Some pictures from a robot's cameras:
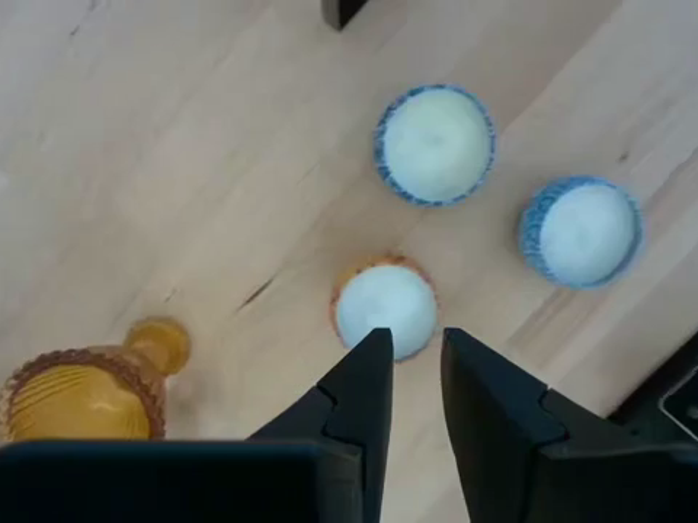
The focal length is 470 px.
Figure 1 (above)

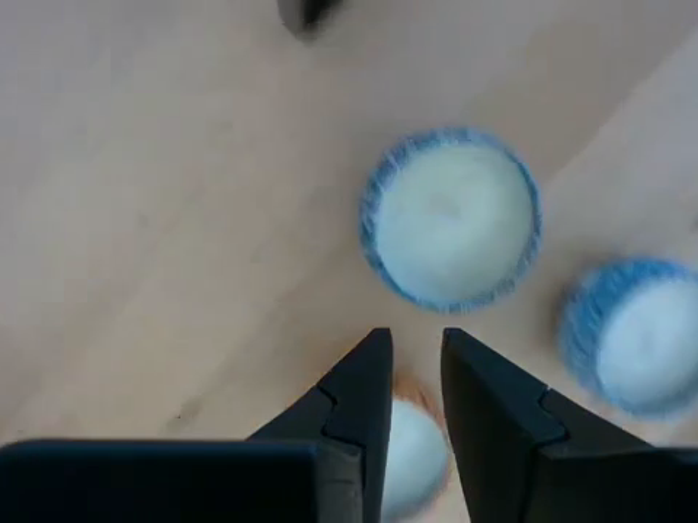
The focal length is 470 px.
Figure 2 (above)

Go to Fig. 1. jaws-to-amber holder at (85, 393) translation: Left by 13.0 cm; down by 6.1 cm; forward by 6.9 cm
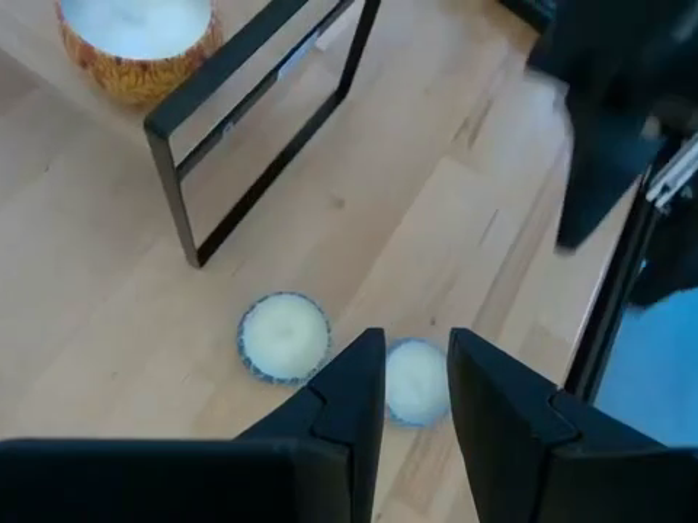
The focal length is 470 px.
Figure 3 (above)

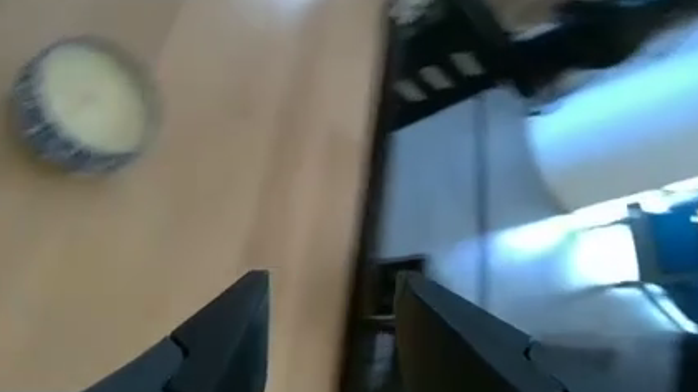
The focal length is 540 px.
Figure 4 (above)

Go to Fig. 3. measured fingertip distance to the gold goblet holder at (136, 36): 16.8 cm
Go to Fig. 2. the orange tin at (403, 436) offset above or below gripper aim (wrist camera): Down by 6.1 cm
